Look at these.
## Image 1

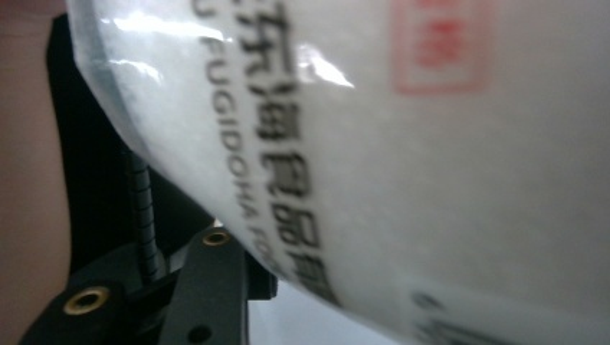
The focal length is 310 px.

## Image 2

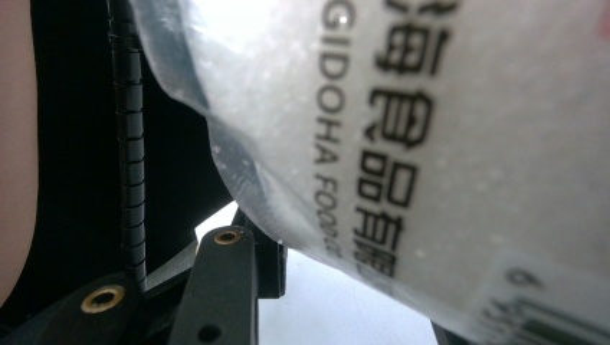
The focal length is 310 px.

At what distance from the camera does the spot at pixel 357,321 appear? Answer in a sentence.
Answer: The spot at pixel 357,321 sits 22.8 cm from the camera.
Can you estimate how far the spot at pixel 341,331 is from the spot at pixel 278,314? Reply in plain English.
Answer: Straight-line distance, the spot at pixel 278,314 to the spot at pixel 341,331: 5.9 cm.
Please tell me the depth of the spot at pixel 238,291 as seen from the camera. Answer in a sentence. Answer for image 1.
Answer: The spot at pixel 238,291 has a depth from the camera of 7.0 cm.
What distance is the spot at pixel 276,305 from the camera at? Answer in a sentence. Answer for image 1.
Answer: The distance between the lens and the spot at pixel 276,305 is 25.5 cm.
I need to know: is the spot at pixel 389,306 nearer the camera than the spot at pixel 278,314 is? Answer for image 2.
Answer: yes
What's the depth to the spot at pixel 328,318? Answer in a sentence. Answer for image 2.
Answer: The distance from the camera to the spot at pixel 328,318 is 23.9 cm.
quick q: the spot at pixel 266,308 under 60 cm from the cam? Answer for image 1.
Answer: yes
